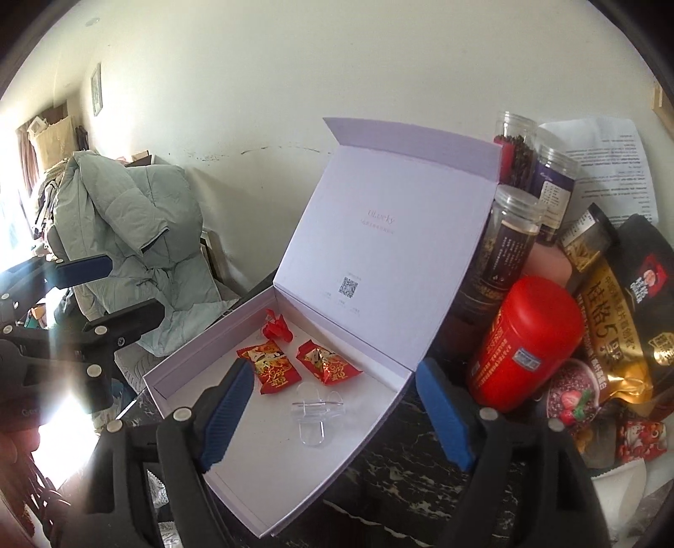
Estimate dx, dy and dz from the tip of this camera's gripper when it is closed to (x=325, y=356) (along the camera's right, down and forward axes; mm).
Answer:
(-12, 42, 177)

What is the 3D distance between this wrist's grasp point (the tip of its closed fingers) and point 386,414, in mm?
155

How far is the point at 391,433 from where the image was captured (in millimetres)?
257

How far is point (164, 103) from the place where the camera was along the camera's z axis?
0.561 metres

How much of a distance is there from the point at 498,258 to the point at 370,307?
0.497 feet

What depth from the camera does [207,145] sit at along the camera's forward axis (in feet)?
1.919

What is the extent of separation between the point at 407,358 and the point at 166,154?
1.014 meters

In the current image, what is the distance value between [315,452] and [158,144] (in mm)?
1088

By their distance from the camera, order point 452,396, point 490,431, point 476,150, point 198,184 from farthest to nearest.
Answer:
point 198,184, point 476,150, point 452,396, point 490,431

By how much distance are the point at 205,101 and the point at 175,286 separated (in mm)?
574

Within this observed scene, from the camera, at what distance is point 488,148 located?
0.615ft

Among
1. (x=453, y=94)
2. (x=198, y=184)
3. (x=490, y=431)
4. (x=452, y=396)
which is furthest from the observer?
(x=198, y=184)

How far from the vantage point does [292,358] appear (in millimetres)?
333

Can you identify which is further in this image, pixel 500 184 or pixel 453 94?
pixel 453 94

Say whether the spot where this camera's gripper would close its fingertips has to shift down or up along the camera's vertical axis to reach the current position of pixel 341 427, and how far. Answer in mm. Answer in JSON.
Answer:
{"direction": "down", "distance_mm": 115}

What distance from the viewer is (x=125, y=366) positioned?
0.564 meters

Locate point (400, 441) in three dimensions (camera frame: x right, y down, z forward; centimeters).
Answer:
(7.4, 16.8, 24.9)

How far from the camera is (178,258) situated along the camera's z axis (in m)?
0.734

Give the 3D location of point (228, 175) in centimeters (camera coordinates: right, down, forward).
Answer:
(-28.9, -31.5, 61.3)

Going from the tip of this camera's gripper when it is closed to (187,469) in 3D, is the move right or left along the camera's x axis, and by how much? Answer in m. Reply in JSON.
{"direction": "left", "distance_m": 0.040}

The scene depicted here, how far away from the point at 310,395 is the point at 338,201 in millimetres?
242

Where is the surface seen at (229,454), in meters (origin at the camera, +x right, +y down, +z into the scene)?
(-0.117, 0.180, 0.230)

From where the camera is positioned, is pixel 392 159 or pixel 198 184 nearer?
pixel 392 159

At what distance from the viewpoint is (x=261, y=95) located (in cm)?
42.1

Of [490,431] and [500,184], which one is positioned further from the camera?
[500,184]

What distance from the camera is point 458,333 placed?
0.969 ft

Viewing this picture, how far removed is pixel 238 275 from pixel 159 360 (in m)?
0.405
